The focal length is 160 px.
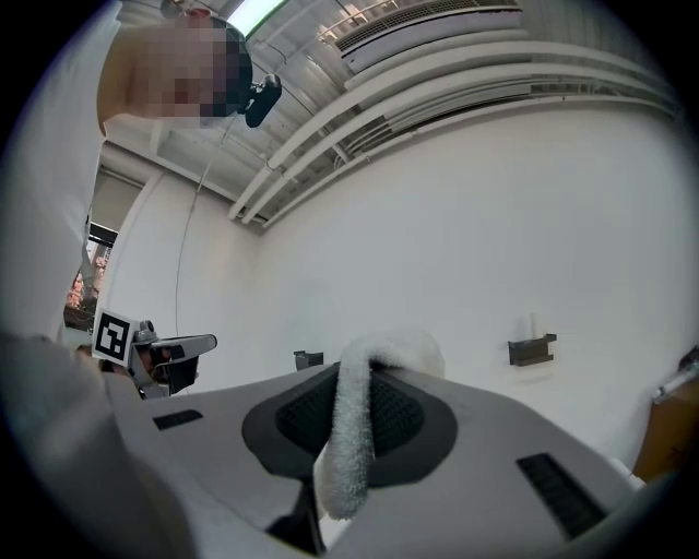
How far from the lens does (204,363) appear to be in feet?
4.18

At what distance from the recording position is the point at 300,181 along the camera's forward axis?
76.83 inches

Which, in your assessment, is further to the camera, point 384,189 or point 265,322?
point 265,322

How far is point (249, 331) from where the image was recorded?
1745mm

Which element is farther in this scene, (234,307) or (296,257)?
(234,307)

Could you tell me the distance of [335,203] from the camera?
4.623 feet

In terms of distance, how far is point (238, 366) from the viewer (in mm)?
1554

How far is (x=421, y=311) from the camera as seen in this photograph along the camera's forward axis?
2.603 ft

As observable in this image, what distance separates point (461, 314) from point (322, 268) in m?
0.99

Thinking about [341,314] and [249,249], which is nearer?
[341,314]

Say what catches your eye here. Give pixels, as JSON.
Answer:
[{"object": "cloth", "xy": [355, 437]}]

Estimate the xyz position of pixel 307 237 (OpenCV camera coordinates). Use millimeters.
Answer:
(-409, -425, 1515)

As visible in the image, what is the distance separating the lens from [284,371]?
49.02 inches

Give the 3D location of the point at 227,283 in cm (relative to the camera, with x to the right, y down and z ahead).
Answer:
(-146.3, 1.6, 170.5)

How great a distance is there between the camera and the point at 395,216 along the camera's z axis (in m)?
1.02

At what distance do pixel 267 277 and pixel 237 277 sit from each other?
0.45 metres

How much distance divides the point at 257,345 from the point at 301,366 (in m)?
0.90

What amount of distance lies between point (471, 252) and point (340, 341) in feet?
2.98
